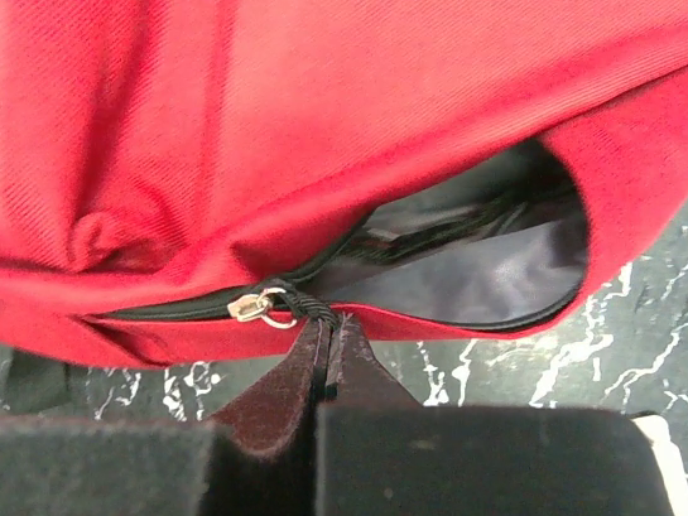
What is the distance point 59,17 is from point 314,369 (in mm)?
130

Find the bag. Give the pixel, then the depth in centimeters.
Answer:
(306, 96), 16.9 centimeters

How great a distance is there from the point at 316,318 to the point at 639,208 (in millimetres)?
92

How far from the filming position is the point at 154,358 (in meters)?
0.22

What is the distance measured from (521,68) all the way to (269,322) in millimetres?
104

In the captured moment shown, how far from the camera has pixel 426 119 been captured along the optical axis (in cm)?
16.1

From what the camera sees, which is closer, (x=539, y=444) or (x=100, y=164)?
(x=539, y=444)

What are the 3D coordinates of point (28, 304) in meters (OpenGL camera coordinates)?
(-0.108, -0.016, -0.189)

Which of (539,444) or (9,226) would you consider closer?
(539,444)

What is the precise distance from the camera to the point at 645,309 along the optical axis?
24.7 cm

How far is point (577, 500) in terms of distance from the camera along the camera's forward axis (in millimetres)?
30

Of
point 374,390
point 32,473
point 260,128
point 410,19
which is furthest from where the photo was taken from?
point 260,128

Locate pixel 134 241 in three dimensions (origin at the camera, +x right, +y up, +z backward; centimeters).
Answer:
(-6.8, 0.5, -18.1)

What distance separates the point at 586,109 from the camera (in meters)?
0.15

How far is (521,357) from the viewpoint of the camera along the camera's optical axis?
0.846ft

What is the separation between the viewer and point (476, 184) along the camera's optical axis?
0.18 meters

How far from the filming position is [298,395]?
0.289 feet

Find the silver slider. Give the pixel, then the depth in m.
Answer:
(259, 308), 0.164 m

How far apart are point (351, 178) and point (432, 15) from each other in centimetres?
5.1
